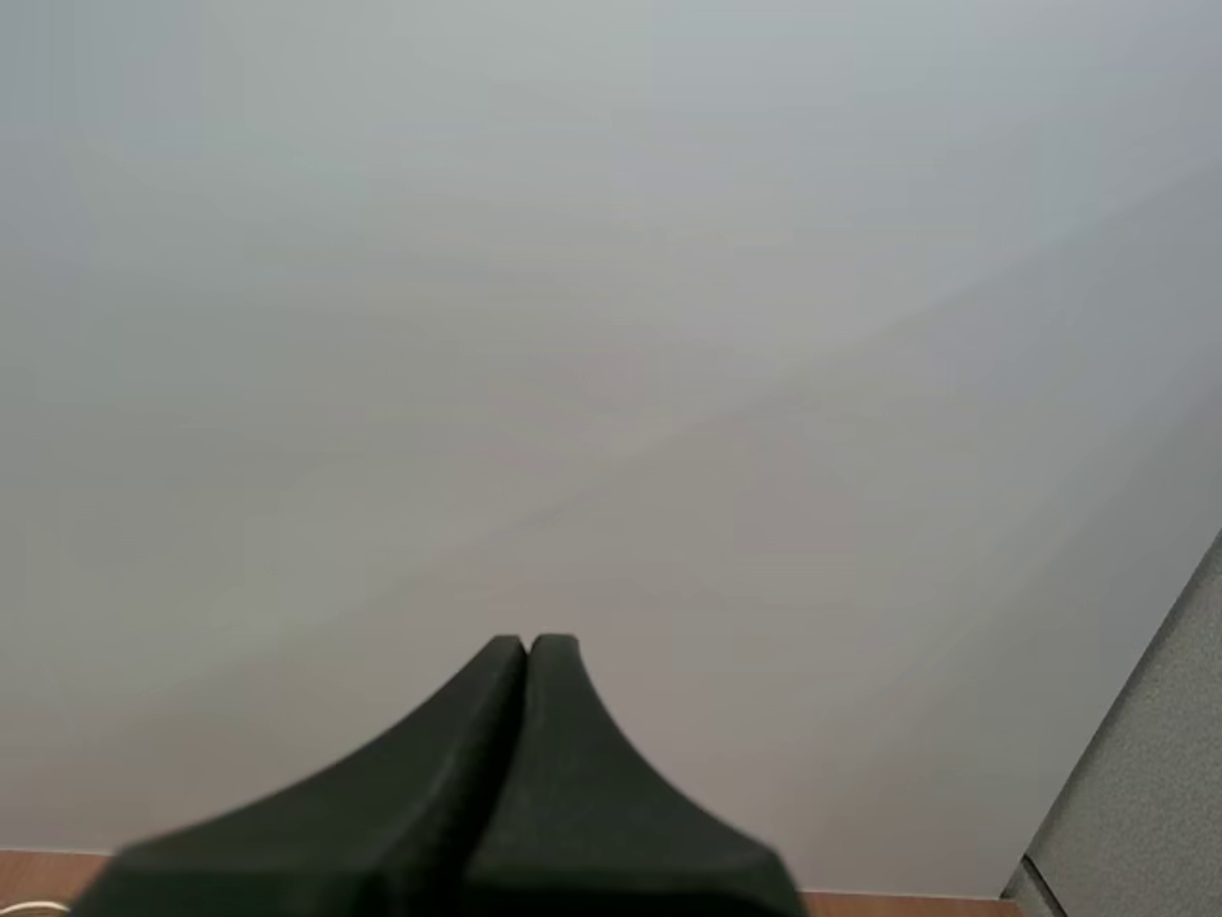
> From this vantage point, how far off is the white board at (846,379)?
379 mm or so.
